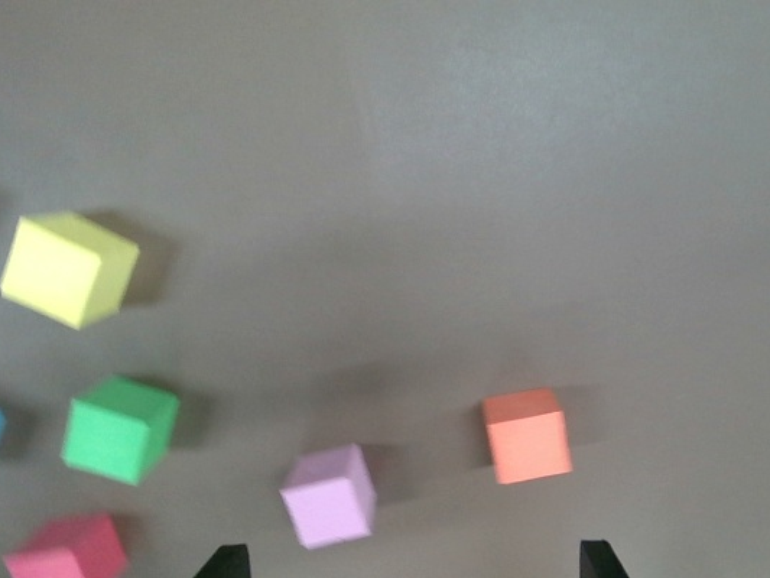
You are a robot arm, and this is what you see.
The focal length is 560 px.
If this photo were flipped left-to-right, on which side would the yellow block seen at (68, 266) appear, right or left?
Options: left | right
right
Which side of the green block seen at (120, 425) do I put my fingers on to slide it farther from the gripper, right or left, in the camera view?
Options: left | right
right
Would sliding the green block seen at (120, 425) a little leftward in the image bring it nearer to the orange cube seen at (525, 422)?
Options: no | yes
no
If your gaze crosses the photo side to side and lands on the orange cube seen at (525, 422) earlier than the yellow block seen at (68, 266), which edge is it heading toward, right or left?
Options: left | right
left
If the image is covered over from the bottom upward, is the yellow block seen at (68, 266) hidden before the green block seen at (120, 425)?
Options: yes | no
no
